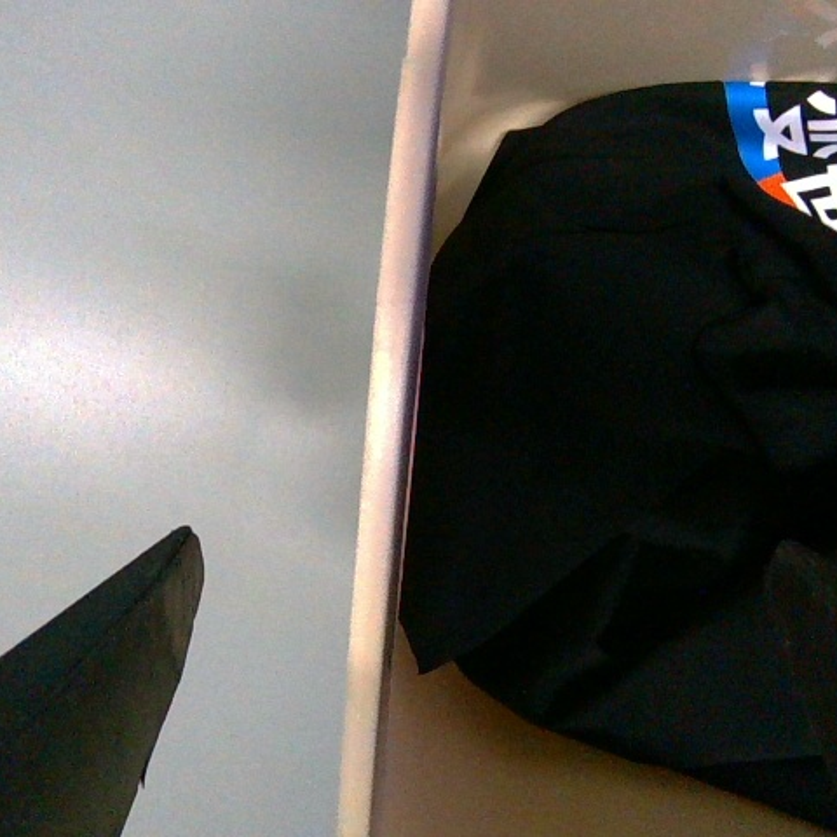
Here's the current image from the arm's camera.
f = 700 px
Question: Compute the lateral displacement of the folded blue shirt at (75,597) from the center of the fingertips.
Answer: I can't tell, because I don't see any folded blue shirt.

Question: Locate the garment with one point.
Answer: (644,401)

